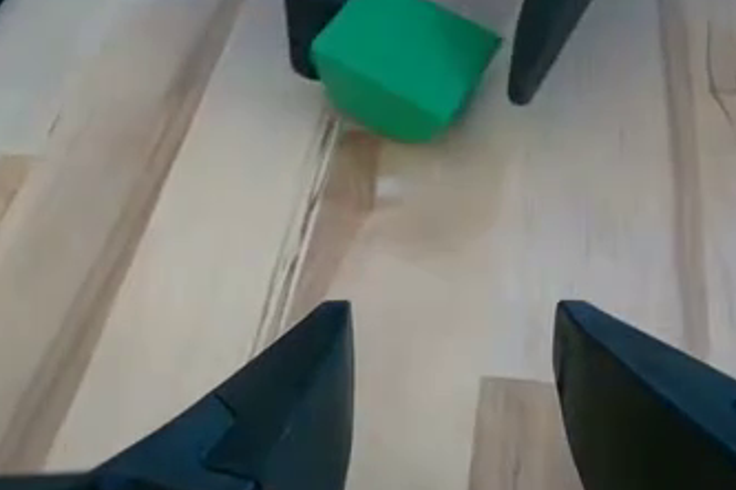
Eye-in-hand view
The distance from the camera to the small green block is 7 inches.
